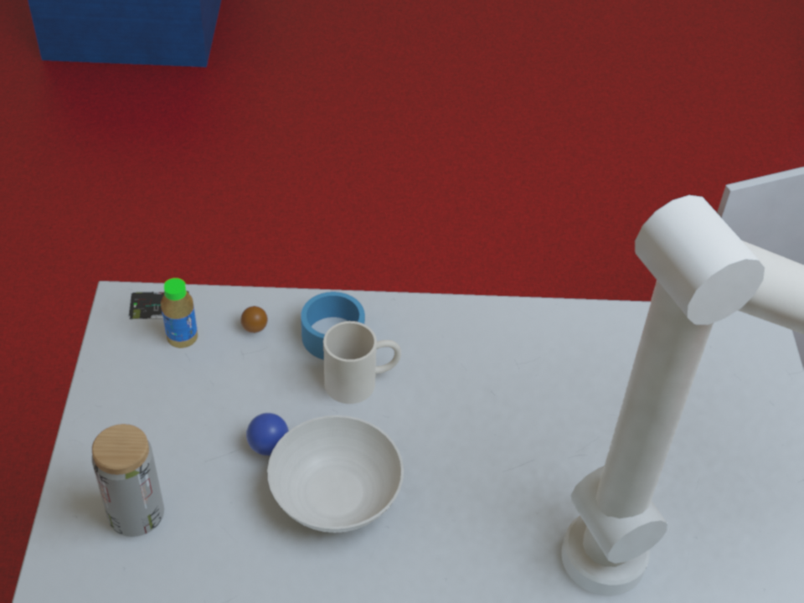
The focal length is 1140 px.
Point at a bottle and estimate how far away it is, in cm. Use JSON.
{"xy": [178, 314], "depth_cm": 158.5}
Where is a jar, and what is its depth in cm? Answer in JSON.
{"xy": [127, 480], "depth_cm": 133.2}
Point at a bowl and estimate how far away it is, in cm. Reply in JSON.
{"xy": [335, 473], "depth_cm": 149.8}
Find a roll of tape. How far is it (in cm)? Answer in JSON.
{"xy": [327, 310], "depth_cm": 167.6}
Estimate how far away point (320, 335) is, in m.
1.602
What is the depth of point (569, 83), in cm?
333.5
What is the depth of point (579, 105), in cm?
326.7
